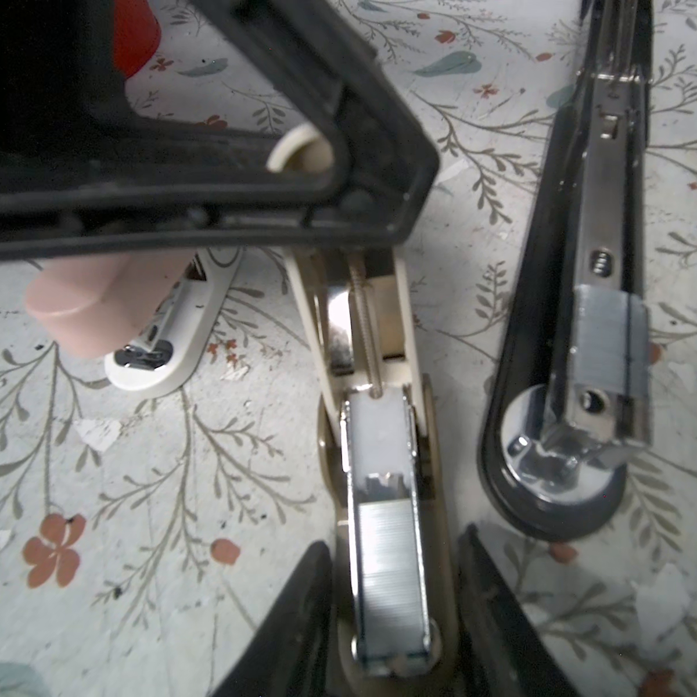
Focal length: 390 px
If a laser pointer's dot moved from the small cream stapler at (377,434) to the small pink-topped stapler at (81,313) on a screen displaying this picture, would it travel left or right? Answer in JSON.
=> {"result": "left"}
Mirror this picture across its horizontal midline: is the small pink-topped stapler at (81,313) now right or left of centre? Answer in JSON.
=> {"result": "left"}
